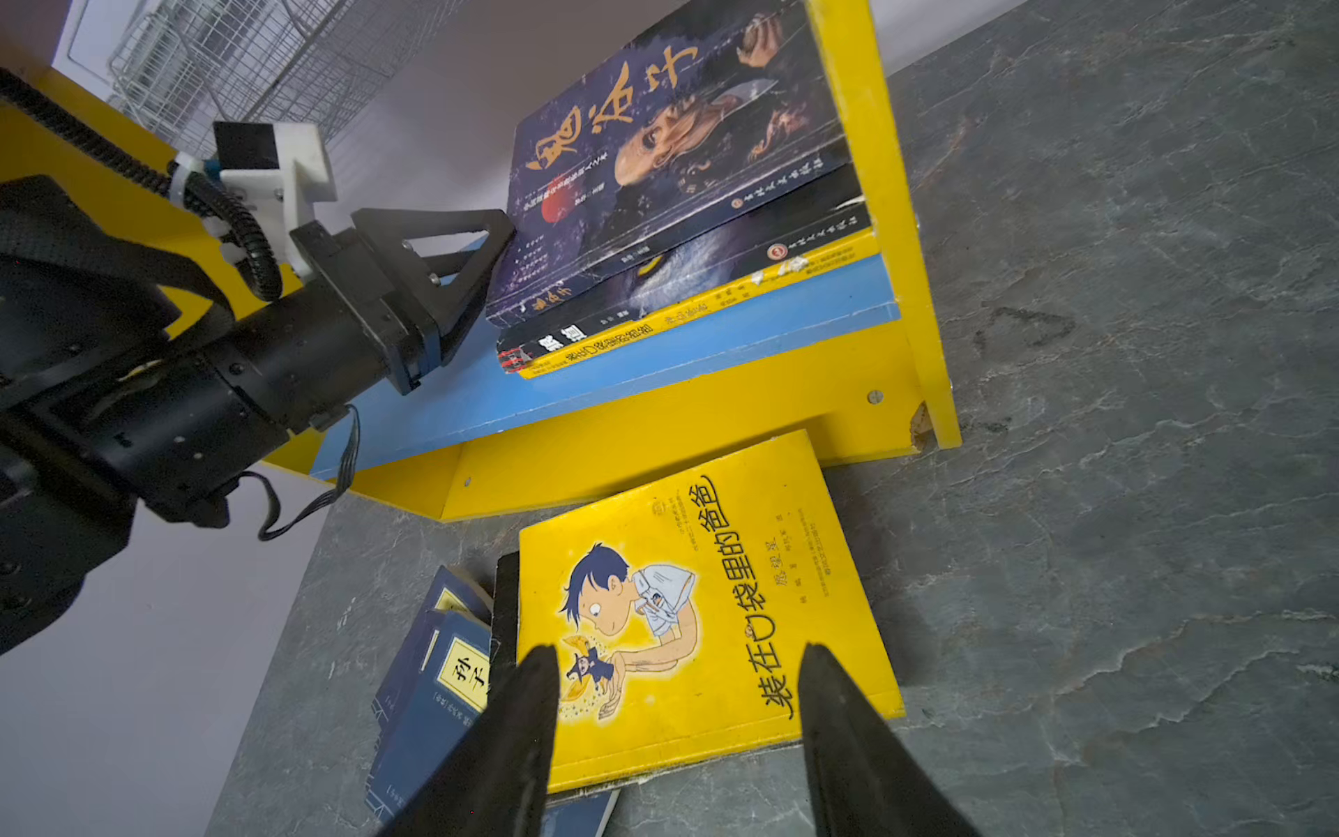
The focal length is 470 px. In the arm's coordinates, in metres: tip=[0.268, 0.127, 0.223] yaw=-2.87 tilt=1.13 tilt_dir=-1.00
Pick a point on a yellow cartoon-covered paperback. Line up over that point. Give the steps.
Yellow cartoon-covered paperback: pixel (697, 617)
Where the gripper would land: (892, 707)
Offset right in the picture ~ -0.084 m
Offset up in the picture ~ 0.042 m
Picture right, in the arm's axes = (cos(yaw), sin(yaw)) = (cos(-2.87), sin(-2.87)) = (-0.963, -0.268)
Picture up, in the arm's axes = (-sin(yaw), cos(yaw)) = (0.268, -0.963)
Move = offset right * picture right + offset up * picture up = -0.084 * (-0.963, -0.268) + 0.042 * (0.268, -0.963) = (0.092, -0.018) m
New position = tip + move = (0.268, 0.127) + (0.092, -0.018) = (0.360, 0.109) m
Length of the move = sqrt(0.092**2 + (-0.018)**2) = 0.094 m
Lined up before moving (within 0.02 m)? 0.094 >= 0.02, so no
